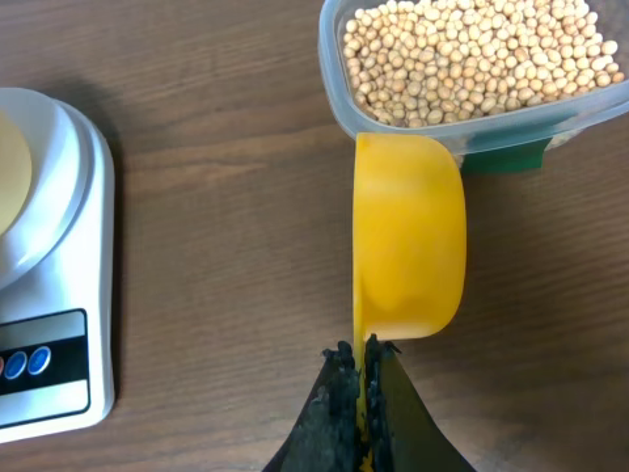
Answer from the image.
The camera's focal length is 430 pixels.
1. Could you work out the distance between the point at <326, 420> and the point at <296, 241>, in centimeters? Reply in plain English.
As the crow flies, the point at <326, 420> to the point at <296, 241> is 19.1 centimeters.
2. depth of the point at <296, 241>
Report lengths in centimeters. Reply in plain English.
Looking through the camera, the point at <296, 241> is about 25.8 centimeters away.
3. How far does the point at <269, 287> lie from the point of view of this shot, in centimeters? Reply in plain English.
From the viewpoint of this photo, the point at <269, 287> is 25.2 centimeters away.
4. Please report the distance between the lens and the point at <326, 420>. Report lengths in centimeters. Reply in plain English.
From where the picture was taken, the point at <326, 420> is about 7.0 centimeters away.
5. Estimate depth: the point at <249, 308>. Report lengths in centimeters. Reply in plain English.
The depth of the point at <249, 308> is 25.0 centimeters.
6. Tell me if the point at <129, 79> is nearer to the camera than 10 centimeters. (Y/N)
N
